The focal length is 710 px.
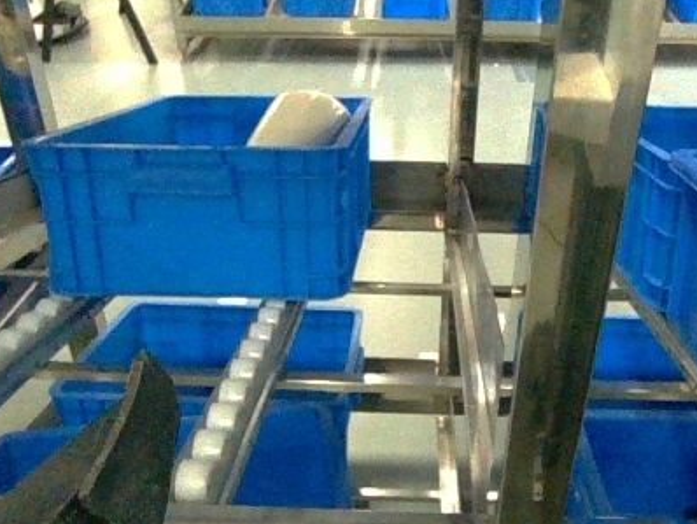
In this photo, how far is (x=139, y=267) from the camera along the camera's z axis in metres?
0.74

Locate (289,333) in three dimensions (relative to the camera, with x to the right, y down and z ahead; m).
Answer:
(-0.059, 0.073, 0.738)

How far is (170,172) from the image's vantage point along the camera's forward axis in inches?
27.44

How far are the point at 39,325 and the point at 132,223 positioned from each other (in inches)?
5.27

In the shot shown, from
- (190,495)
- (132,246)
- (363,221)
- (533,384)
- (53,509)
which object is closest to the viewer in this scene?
(53,509)

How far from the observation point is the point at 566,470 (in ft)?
1.22

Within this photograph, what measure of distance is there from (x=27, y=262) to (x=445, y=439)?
28.28 inches

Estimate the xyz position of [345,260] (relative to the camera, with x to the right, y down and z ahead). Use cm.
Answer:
(-0.2, -0.3, 74.9)

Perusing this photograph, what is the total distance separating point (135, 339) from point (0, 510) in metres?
1.20

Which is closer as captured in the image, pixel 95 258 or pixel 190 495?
pixel 190 495

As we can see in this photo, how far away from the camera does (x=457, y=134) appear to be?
103.7 centimetres

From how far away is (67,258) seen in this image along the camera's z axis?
2.441 ft

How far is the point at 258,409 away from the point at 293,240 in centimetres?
18.0

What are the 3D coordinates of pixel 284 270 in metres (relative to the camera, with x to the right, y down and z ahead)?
(-0.064, 0.008, 0.733)

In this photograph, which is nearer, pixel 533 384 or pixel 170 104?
pixel 533 384

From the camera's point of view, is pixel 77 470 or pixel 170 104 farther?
pixel 170 104

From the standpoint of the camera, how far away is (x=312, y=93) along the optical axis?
100.5 centimetres

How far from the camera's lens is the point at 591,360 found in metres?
0.33

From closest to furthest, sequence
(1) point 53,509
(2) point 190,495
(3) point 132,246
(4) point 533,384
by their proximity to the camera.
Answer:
(1) point 53,509 → (4) point 533,384 → (2) point 190,495 → (3) point 132,246

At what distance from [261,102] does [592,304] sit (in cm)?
82.8

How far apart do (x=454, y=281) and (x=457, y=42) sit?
14.97 inches

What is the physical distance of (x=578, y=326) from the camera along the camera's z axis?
1.060 feet

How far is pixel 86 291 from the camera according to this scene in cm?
75.4
